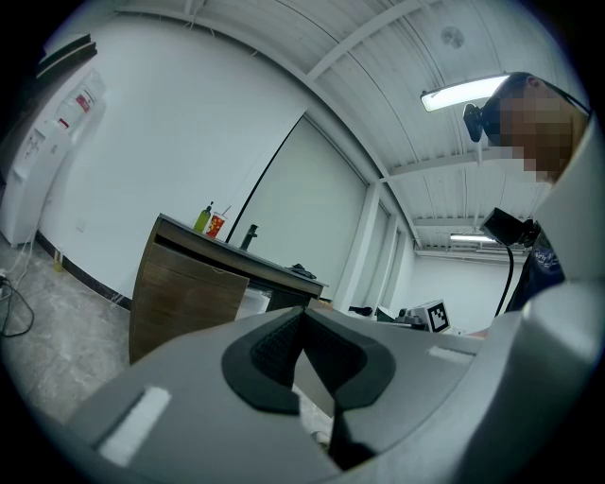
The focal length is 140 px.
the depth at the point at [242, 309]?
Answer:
103.1cm
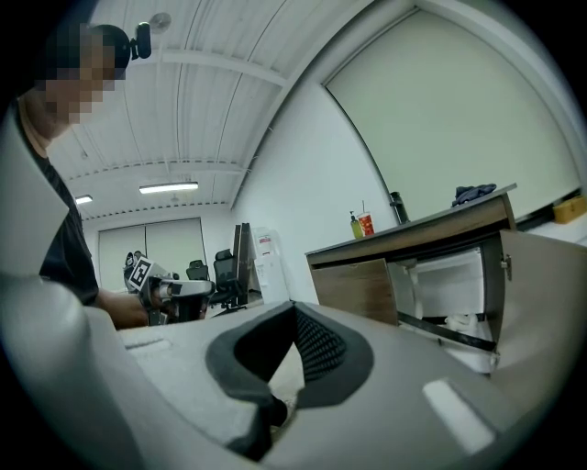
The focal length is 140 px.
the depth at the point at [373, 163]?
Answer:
97.5cm
